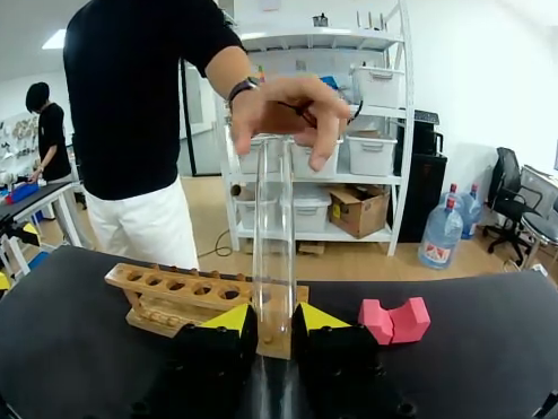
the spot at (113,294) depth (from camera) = 30.7cm
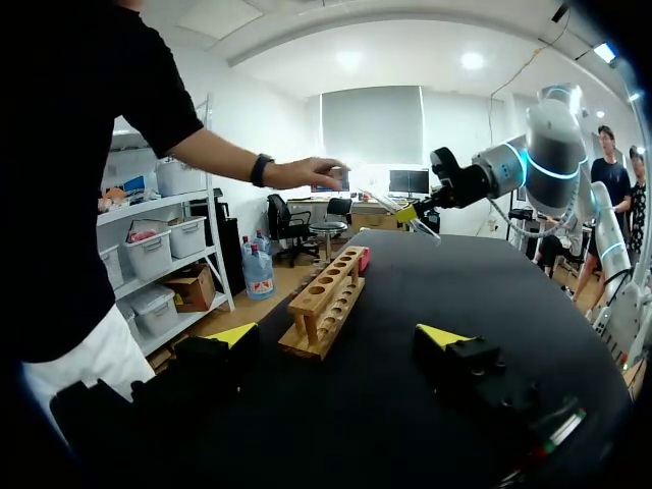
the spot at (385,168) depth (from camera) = 266.1cm
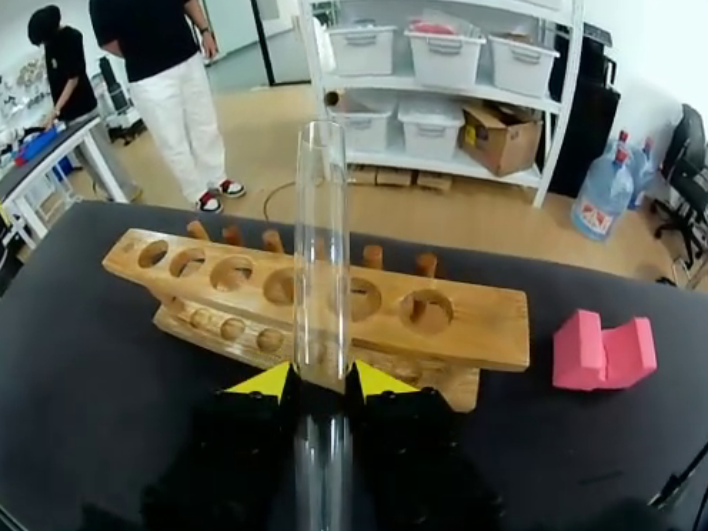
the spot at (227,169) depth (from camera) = 183.0cm
